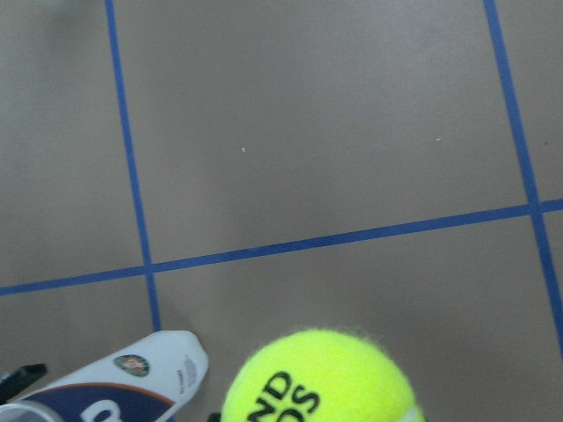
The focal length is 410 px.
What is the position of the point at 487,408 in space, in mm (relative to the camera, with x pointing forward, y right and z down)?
(352, 179, 173)

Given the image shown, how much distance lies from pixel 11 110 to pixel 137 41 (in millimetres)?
175

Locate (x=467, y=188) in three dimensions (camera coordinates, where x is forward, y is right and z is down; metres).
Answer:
(0.364, 0.167, -0.019)

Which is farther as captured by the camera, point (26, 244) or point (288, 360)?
point (26, 244)

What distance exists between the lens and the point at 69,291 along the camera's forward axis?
0.444 metres

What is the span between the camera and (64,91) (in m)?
0.458

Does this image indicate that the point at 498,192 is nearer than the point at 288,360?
No

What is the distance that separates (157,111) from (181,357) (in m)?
0.252

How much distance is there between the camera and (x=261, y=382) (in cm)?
12.8

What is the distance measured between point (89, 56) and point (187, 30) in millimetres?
120

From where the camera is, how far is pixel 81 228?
0.445 meters

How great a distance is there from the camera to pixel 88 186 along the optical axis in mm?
446

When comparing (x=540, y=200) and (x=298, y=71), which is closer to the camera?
(x=540, y=200)

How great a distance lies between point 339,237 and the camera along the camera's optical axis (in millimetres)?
385

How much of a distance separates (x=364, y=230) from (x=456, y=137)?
0.389 feet

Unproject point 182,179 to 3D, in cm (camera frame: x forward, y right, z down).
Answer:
(42.2, -10.3, -3.1)

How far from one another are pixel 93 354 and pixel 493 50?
49.9 cm

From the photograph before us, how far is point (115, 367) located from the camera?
325 millimetres

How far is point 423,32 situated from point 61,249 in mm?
437

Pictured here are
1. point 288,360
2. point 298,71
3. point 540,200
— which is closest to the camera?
point 288,360

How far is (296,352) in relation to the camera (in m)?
0.135

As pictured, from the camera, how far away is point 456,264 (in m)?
0.363

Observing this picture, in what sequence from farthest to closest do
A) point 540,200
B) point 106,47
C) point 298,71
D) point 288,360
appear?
point 106,47 → point 298,71 → point 540,200 → point 288,360
